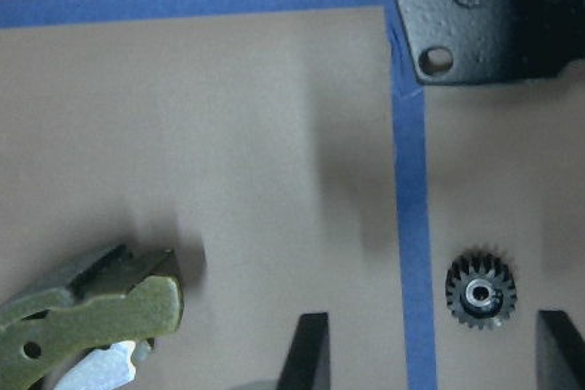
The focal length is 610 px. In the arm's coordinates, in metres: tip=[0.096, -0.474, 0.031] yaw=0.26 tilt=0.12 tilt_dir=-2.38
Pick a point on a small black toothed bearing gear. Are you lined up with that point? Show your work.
Small black toothed bearing gear: pixel (481, 294)
Where the gripper would land: (435, 283)
Gap right in the image ≈ 0.014 m
Gap up in the image ≈ -0.001 m
Image right, in the arm's axes = (cos(yaw), sin(yaw)) = (cos(0.26), sin(0.26)) = (0.966, 0.257)
Image up, in the arm's axes = (-sin(yaw), cos(yaw)) = (-0.257, 0.966)
Move = gap right × image right + gap up × image up = 0.014 × (0.966, 0.257) + (-0.001) × (-0.257, 0.966) = (0.014, 0.003) m
Goal = tip + move = (0.096, -0.474) + (0.014, 0.003) = (0.110, -0.471) m
Length of the move = √(0.014² + 0.003²) = 0.014 m
Lined up (within 0.02 m)? 0.014 < 0.02, so yes
